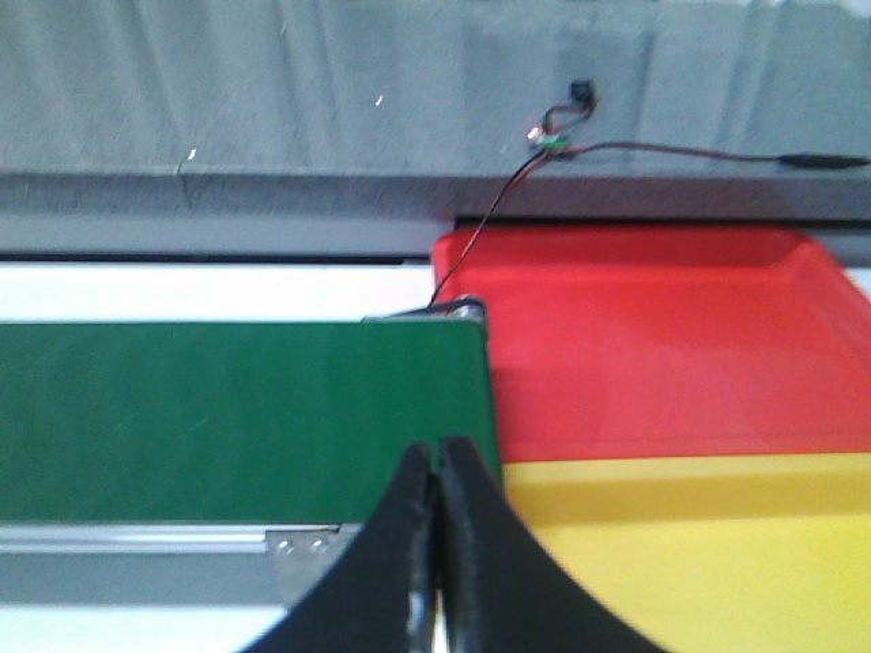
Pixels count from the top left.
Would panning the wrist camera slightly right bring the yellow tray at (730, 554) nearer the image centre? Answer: Yes.
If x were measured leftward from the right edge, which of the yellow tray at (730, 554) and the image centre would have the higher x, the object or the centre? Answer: The centre.
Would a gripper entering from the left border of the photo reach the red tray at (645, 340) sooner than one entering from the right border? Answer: No.
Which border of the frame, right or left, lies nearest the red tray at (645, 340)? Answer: Right.
